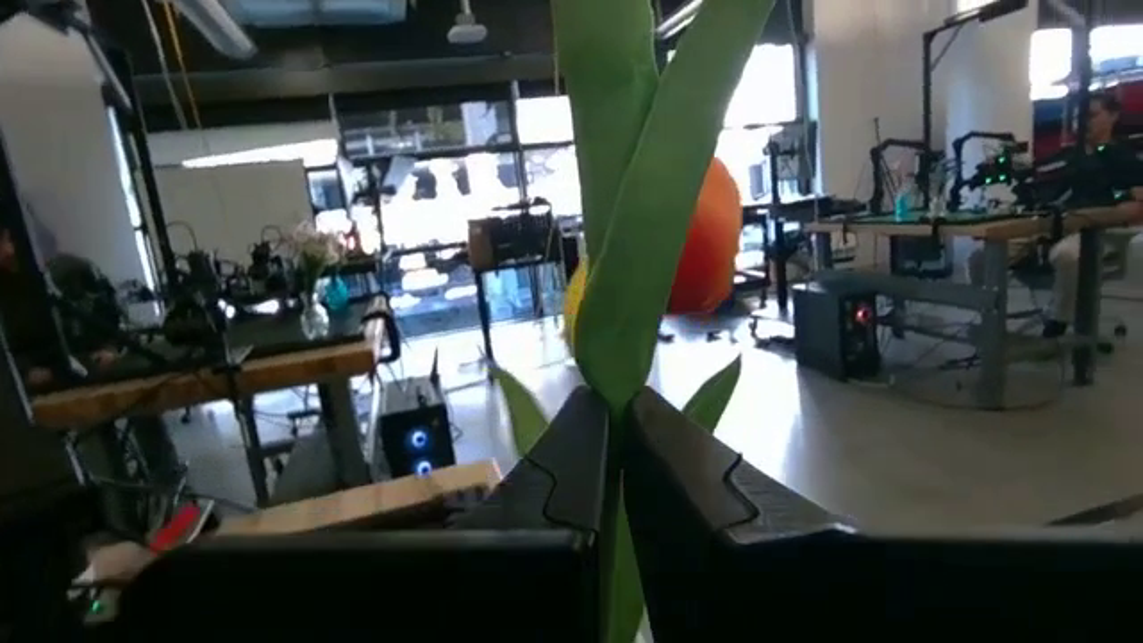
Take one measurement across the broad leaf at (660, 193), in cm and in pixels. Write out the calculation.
Real span ≈ 1.1 cm
Opposite edges: (624, 182), (694, 205)
Span in pixels = √((694 - 624)² + (205 - 182)²) = 74 px
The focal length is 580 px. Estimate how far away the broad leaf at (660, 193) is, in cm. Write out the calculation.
Depth = focal length · real span / span in pixels = 580 · 1.1 / 74 = 8.6 cm
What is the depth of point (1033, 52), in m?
3.934
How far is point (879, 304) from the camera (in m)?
3.250
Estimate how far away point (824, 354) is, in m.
3.275
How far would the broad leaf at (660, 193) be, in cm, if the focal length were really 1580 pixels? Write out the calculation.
Depth = focal length · real span / span in pixels = 1580 · 1.1 / 74 = 23.5 cm
